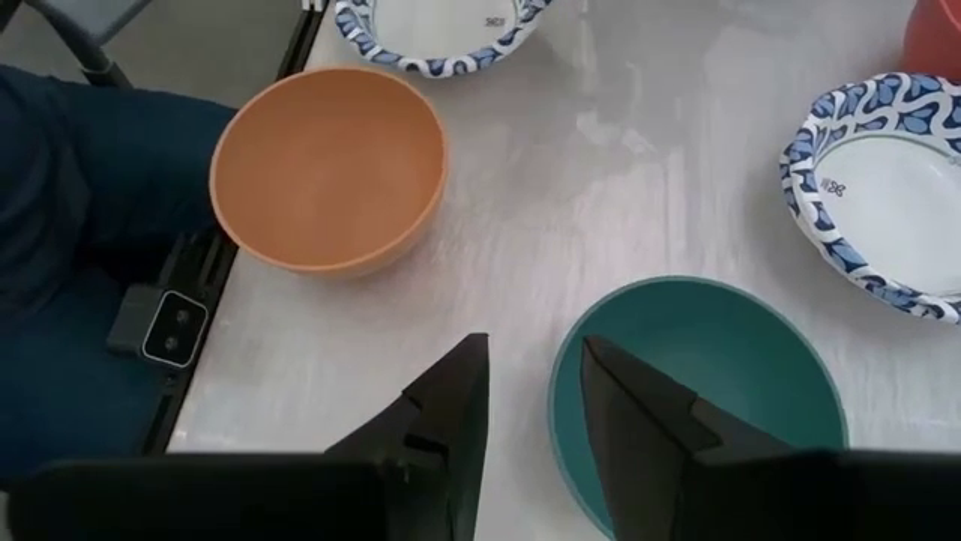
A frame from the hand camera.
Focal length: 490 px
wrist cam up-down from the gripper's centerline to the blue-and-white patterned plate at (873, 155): Up by 9 millimeters.
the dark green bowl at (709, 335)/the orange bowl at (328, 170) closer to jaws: The dark green bowl.
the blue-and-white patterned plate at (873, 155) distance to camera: 377 millimeters.
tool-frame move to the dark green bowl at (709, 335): Right by 128 millimeters / down by 87 millimeters / forward by 173 millimeters.
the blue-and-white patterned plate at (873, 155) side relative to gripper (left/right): Right.
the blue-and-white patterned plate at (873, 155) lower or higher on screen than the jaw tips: Higher.
